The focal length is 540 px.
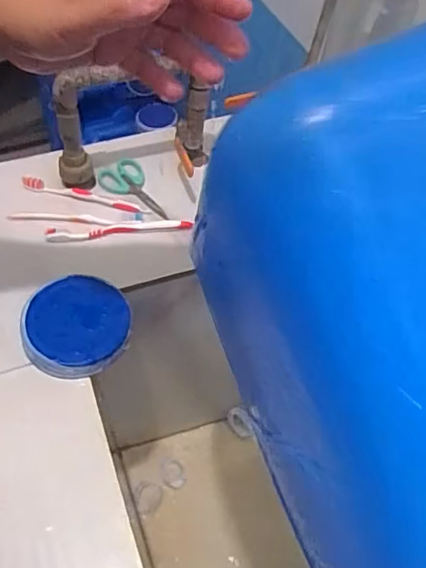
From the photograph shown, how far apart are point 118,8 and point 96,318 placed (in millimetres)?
349

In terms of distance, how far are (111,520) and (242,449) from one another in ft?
1.621

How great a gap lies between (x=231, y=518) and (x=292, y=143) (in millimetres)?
790

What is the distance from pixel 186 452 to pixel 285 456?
2.048 ft

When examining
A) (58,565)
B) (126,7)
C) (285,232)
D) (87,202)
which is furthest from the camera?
(87,202)

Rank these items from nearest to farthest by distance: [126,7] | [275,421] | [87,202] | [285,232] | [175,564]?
1. [285,232]
2. [126,7]
3. [275,421]
4. [87,202]
5. [175,564]

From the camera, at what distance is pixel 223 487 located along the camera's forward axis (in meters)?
0.903

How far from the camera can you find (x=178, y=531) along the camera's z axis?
863 millimetres

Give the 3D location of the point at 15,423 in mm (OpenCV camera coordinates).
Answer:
(-199, 140, 524)

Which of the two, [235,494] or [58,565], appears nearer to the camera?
[58,565]

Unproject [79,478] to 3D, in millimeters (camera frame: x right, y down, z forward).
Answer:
(-126, 183, 496)

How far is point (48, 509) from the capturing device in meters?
0.477

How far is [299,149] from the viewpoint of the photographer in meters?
0.216

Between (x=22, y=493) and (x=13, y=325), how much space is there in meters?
0.191

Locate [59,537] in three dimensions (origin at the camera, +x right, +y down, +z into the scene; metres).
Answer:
(-0.136, 0.224, 0.466)

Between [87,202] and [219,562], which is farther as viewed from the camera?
[219,562]

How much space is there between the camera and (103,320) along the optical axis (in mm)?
578

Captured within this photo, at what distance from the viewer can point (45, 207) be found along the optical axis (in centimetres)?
69.6

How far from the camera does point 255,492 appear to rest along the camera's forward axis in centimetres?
89.6

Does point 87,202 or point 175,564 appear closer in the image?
point 87,202

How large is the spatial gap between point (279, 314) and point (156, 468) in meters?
0.689

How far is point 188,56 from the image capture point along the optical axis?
39.0cm

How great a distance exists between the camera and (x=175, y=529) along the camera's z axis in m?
0.865
